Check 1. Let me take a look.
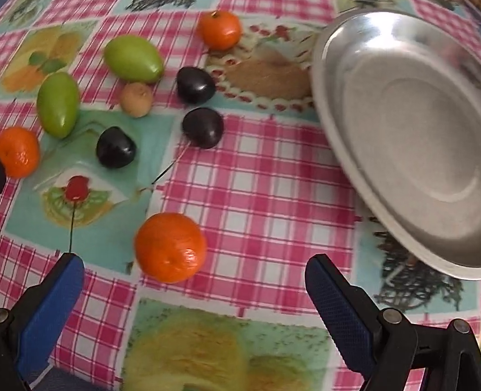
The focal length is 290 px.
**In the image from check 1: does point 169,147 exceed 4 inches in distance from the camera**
yes

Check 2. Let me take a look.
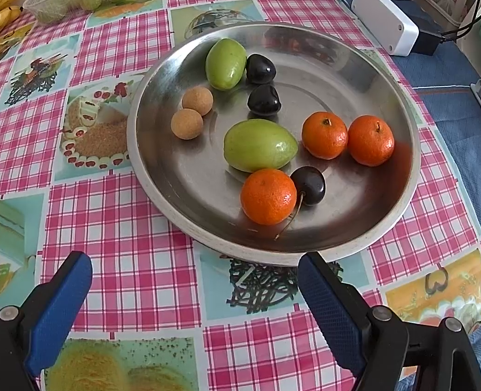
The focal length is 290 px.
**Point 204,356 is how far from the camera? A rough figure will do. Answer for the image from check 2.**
6 inches

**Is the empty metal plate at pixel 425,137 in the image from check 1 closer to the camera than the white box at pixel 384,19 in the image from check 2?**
yes

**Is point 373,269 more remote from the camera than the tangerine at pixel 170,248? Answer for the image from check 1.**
yes

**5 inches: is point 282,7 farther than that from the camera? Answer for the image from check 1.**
yes

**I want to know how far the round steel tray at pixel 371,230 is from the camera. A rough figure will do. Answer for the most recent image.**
6 inches

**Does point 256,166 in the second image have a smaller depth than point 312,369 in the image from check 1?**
no

